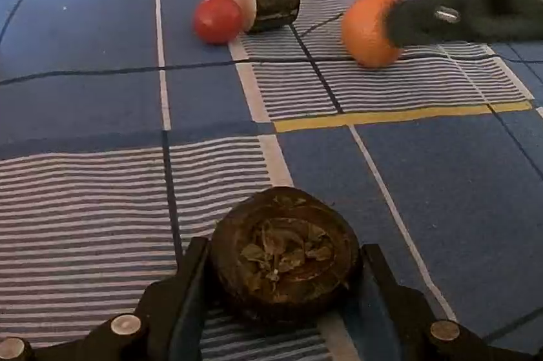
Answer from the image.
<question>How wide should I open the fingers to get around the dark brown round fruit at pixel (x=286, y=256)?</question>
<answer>39 millimetres.</answer>
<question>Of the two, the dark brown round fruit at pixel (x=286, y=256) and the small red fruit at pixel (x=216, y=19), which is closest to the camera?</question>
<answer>The dark brown round fruit.</answer>
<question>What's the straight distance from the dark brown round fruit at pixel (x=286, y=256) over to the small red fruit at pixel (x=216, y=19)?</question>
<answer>132 millimetres.</answer>
